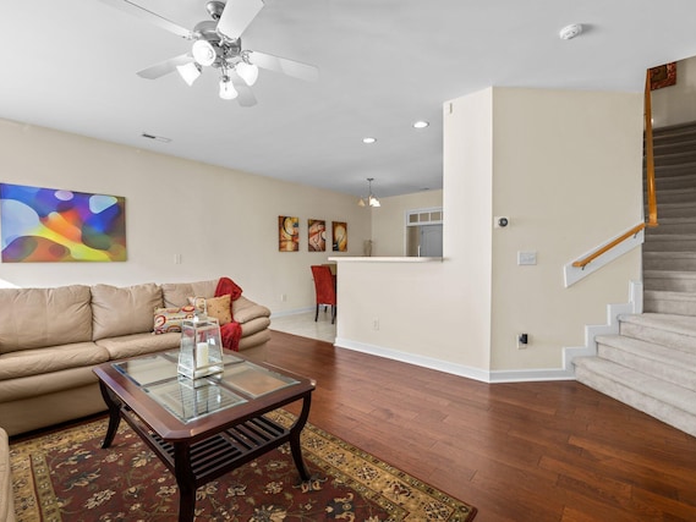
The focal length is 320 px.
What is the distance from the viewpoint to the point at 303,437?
2003 millimetres

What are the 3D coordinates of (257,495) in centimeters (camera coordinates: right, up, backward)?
(-43, -112, -153)

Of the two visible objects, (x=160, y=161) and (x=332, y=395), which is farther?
(x=160, y=161)

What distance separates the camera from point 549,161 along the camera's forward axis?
9.36 ft

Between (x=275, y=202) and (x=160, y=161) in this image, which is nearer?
(x=160, y=161)

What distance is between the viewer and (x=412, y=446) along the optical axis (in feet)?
6.25

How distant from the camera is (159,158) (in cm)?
448

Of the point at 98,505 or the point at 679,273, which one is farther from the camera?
the point at 679,273

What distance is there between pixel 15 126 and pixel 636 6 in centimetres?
542

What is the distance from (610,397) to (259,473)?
8.75 ft

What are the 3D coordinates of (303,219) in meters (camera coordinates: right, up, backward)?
(-0.89, 0.84, -6.54)

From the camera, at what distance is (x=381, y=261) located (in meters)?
3.59

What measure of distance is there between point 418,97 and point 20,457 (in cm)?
377

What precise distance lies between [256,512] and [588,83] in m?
3.84

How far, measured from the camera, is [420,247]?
298 inches

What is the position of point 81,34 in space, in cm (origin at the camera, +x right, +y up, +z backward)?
(-170, 145, -208)

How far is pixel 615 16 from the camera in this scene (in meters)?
1.94

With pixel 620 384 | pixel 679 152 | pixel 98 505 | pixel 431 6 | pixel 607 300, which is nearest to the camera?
pixel 98 505

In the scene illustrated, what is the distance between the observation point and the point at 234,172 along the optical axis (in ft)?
17.6

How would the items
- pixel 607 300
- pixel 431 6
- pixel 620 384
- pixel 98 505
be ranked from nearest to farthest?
1. pixel 98 505
2. pixel 431 6
3. pixel 620 384
4. pixel 607 300

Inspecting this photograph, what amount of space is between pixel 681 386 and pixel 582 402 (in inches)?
24.2

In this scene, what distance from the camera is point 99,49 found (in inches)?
87.5

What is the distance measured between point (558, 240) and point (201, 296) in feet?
11.3
